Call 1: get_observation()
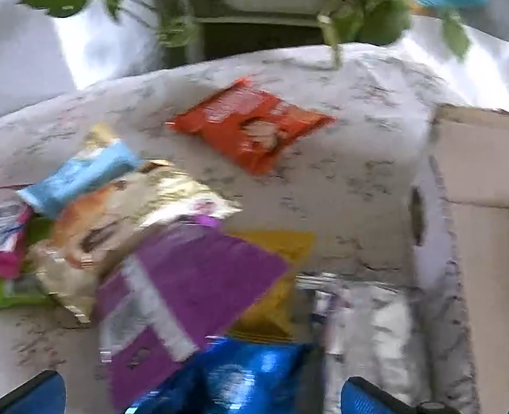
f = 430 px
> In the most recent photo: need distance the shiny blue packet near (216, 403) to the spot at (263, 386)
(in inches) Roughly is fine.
1
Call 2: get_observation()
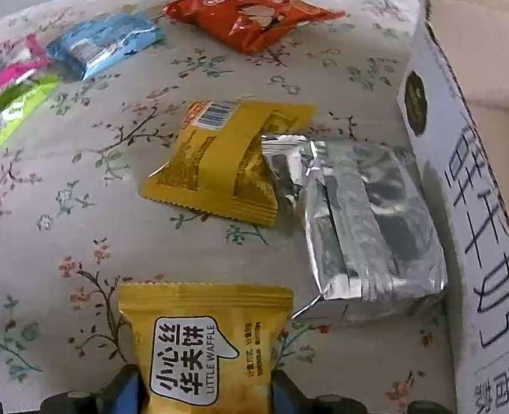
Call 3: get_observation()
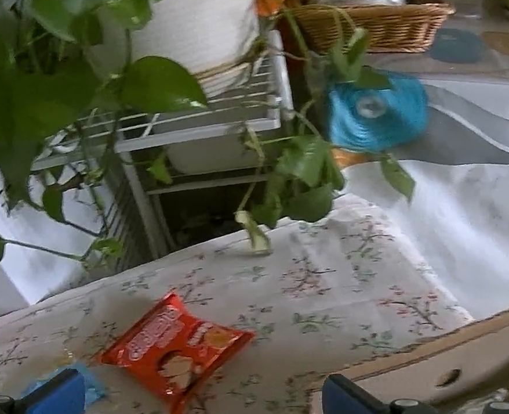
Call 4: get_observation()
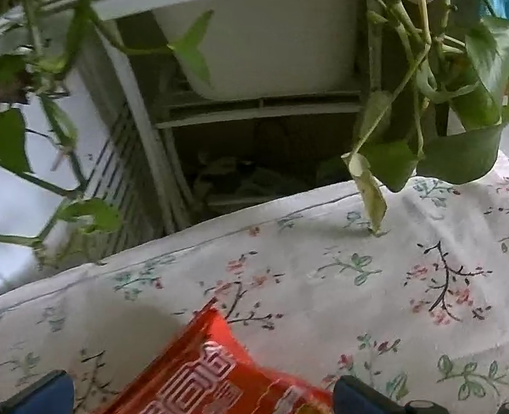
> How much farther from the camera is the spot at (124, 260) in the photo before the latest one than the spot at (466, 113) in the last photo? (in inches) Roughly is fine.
18
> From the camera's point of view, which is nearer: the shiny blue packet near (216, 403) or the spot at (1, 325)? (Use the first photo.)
shiny blue packet near (216, 403)
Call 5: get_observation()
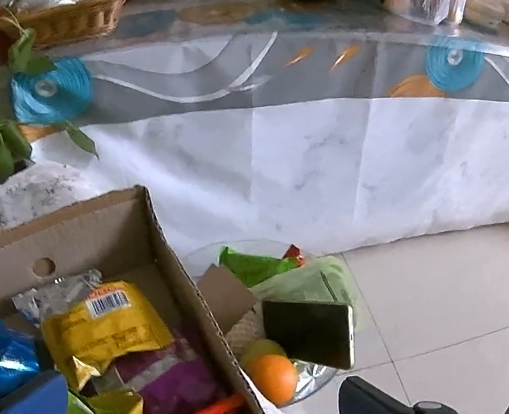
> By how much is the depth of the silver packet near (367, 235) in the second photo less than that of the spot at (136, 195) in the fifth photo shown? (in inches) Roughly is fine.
6
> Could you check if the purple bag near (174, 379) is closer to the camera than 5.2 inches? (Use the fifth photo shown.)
no
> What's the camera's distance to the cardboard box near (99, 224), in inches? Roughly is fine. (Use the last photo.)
13
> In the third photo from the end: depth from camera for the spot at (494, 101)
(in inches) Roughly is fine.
15
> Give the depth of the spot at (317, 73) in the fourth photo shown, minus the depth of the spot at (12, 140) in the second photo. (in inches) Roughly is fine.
7
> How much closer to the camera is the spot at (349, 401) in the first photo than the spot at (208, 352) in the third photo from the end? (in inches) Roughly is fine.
8
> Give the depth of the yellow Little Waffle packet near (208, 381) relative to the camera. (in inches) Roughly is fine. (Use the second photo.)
5
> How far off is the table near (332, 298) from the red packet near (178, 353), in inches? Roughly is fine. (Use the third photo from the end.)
6
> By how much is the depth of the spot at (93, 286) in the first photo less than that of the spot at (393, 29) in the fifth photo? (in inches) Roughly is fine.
14
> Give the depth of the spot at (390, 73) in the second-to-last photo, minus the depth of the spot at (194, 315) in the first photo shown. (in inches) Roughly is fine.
7
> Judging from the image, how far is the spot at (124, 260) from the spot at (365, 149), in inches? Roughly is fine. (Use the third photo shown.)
16
